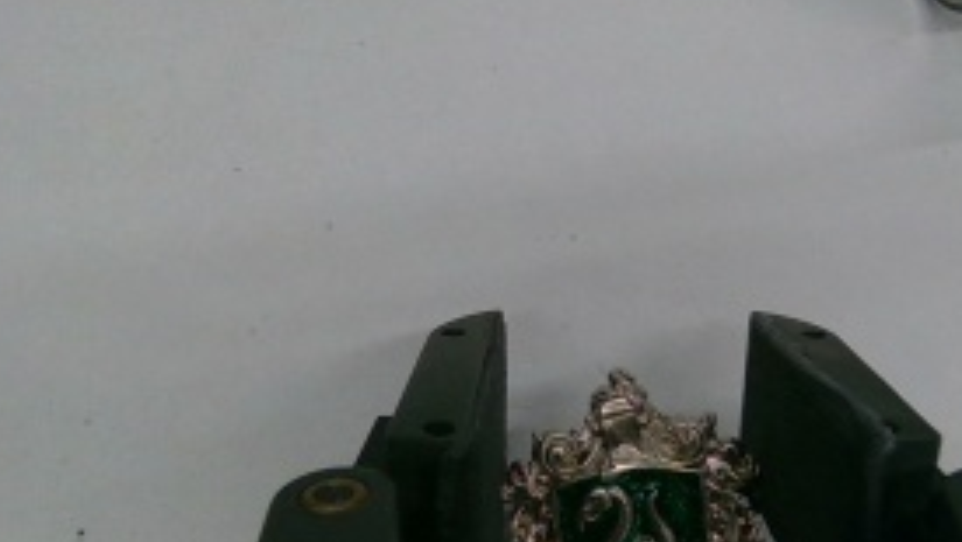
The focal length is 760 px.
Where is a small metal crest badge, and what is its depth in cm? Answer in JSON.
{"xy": [638, 529], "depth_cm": 8.8}
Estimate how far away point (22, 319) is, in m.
0.116
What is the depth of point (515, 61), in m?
0.137
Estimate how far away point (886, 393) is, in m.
0.080
